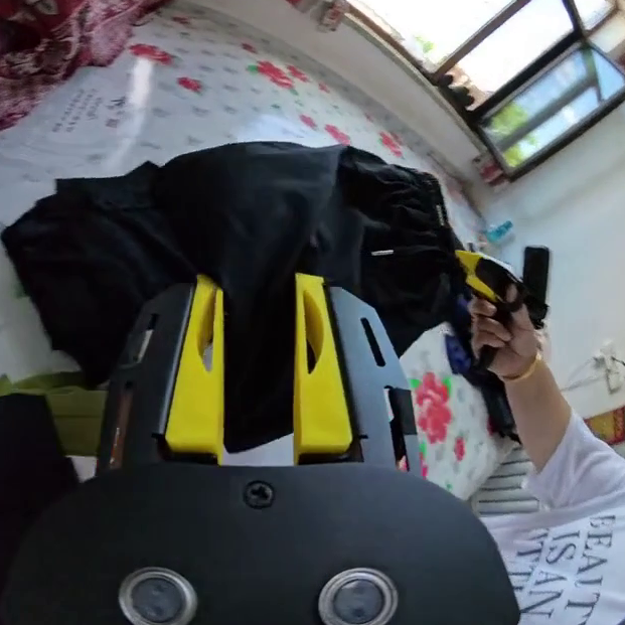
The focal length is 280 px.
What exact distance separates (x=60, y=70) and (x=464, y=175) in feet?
8.87

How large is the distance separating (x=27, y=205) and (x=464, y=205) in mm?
2359

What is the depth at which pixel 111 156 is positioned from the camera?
0.38m

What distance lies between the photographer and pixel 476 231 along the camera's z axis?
182.7 cm

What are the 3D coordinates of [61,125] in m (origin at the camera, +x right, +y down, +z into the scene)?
(-0.472, -0.349, 0.319)

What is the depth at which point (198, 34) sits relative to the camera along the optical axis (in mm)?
674

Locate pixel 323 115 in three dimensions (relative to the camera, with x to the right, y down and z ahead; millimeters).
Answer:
(70, -783, 966)

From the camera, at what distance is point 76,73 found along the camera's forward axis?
35.0 cm

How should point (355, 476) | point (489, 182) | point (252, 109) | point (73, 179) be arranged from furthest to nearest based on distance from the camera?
point (489, 182), point (252, 109), point (73, 179), point (355, 476)

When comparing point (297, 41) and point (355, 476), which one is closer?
point (355, 476)

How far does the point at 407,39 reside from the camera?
1178 mm

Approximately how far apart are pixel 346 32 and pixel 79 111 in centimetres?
136.8

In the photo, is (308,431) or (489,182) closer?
(308,431)

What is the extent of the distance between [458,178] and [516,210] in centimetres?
57.3

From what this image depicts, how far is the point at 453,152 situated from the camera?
1869 mm

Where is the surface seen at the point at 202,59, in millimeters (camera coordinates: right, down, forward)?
(-332, -821, 638)

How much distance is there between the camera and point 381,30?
1.05 meters

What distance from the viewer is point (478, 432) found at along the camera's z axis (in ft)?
2.90

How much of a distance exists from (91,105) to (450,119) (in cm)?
208.9

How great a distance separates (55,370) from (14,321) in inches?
3.43

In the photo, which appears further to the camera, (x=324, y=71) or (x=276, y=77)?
(x=324, y=71)

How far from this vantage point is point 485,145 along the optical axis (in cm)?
180.1

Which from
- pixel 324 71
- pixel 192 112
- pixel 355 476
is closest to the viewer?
pixel 355 476
